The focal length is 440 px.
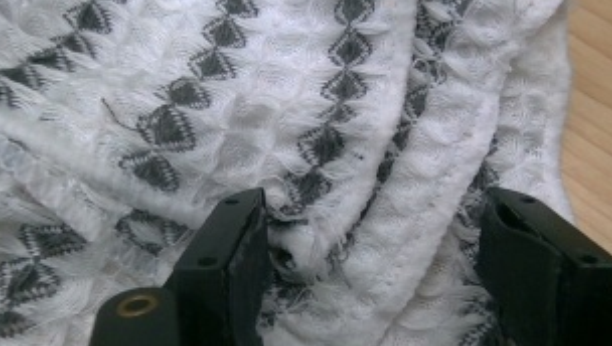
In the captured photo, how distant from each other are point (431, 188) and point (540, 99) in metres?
0.040

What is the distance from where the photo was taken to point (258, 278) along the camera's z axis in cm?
8.2

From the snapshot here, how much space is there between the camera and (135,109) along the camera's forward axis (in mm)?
105

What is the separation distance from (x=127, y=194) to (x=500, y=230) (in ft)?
0.253

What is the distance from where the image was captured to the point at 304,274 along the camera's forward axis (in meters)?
0.087

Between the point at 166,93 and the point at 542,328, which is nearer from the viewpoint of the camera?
the point at 542,328

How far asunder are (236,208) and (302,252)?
1.6 cm

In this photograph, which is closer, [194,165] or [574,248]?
[574,248]

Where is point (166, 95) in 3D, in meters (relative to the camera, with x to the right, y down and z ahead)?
(-0.033, -0.018, 0.106)

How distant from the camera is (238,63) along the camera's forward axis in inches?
4.34

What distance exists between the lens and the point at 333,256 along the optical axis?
88 millimetres

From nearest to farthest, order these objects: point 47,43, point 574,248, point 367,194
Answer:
point 574,248
point 367,194
point 47,43

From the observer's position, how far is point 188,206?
0.096 meters

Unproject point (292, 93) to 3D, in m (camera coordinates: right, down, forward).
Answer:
(-0.003, -0.018, 0.103)

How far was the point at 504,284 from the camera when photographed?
0.079 metres

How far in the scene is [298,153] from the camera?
0.097 m

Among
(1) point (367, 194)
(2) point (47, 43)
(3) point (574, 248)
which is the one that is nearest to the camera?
(3) point (574, 248)

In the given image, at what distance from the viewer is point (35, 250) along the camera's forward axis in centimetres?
9.6

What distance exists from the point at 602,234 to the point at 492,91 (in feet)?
0.160

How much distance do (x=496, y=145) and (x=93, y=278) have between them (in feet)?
0.309

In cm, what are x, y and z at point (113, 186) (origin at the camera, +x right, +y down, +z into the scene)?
(-4.1, 0.3, 9.7)

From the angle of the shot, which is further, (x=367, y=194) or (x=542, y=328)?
(x=367, y=194)

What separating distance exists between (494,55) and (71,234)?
10.4 cm
